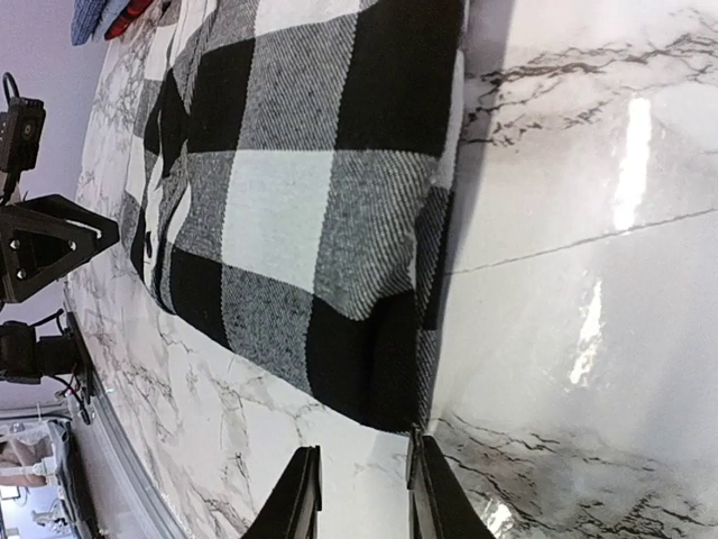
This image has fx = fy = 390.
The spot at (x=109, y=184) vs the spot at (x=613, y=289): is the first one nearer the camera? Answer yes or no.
no

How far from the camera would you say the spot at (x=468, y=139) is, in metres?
0.100 m from the camera.

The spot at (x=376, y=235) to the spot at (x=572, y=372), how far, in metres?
Estimated: 0.058 m.

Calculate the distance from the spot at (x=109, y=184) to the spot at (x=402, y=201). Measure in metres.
It's about 0.407 m.

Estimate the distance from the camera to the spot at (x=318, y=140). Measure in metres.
Somewhere near 0.093 m.

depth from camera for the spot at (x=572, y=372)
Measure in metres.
Its depth is about 0.080 m.

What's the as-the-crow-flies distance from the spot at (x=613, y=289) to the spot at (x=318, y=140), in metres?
My estimate is 0.080 m.

